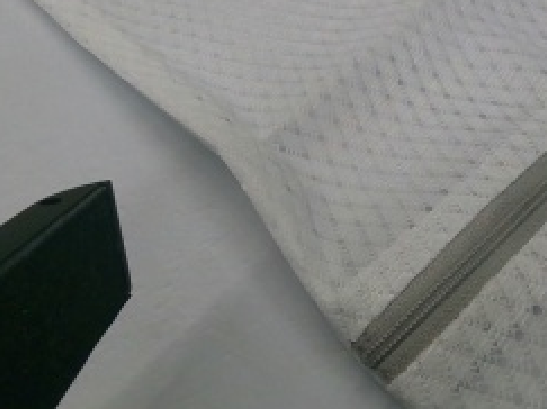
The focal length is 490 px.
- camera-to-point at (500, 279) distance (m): 0.120
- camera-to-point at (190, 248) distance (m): 0.138
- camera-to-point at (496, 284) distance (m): 0.119
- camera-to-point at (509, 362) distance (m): 0.111
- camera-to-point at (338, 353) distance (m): 0.119
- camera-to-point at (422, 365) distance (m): 0.113
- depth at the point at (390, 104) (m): 0.151
